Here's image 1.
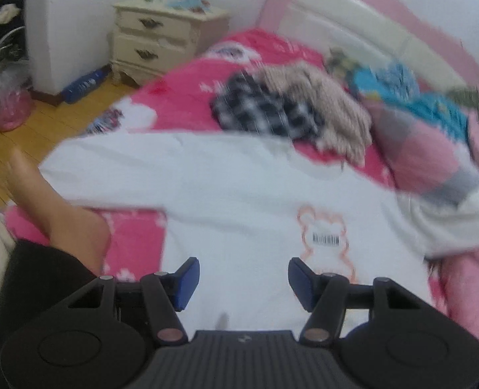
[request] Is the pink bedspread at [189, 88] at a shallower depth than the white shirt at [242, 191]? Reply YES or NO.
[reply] NO
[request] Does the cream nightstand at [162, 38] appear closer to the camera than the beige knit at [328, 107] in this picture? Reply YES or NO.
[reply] NO
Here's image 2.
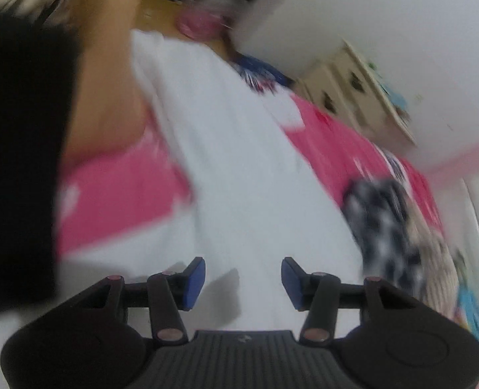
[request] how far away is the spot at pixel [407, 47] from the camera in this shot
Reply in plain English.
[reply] The distance from the camera to the spot at pixel [407, 47] is 0.990m.
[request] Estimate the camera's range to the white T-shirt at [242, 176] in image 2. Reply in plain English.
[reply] Seen from the camera, the white T-shirt at [242, 176] in image 2 lies at a depth of 0.271m.
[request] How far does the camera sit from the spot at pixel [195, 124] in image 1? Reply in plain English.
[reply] The camera's distance to the spot at pixel [195, 124] in image 1 comes out to 0.505m.
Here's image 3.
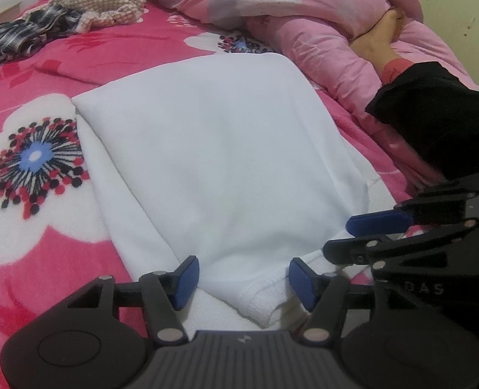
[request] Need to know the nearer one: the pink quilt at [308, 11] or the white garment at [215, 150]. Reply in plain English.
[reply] Comparing how far the pink quilt at [308, 11] and the white garment at [215, 150] are from the camera, the nearer is the white garment.
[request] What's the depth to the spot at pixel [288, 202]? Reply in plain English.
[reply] From where the picture was taken, the spot at pixel [288, 202] is about 0.173m away.
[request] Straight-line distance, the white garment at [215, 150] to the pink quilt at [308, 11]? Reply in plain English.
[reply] The segment joining the white garment at [215, 150] and the pink quilt at [308, 11] has a length of 0.384m.
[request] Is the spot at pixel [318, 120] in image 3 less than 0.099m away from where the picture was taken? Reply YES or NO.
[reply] NO
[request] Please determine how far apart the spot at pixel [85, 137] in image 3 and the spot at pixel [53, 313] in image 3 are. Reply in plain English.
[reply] The segment joining the spot at pixel [85, 137] in image 3 and the spot at pixel [53, 313] in image 3 has a length of 0.178m.
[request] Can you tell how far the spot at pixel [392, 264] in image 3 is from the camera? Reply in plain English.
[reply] The distance from the camera to the spot at pixel [392, 264] in image 3 is 0.096m.
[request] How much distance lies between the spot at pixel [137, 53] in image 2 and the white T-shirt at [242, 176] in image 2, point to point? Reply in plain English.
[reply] Taking depth into account, the spot at pixel [137, 53] in image 2 and the white T-shirt at [242, 176] in image 2 are 0.200m apart.
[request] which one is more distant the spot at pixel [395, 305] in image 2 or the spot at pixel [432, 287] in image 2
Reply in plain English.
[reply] Of the spot at pixel [395, 305] in image 2 and the spot at pixel [432, 287] in image 2, the one farther from the camera is the spot at pixel [432, 287] in image 2.
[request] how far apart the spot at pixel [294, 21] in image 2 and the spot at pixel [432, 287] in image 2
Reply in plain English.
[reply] The distance from the spot at pixel [294, 21] in image 2 to the spot at pixel [432, 287] in image 2 is 1.330m.
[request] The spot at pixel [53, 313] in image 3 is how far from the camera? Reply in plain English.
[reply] From where the picture was taken, the spot at pixel [53, 313] in image 3 is about 0.057m away.
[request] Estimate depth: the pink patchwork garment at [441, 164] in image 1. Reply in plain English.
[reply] The pink patchwork garment at [441, 164] in image 1 appears at a camera distance of 0.452m.
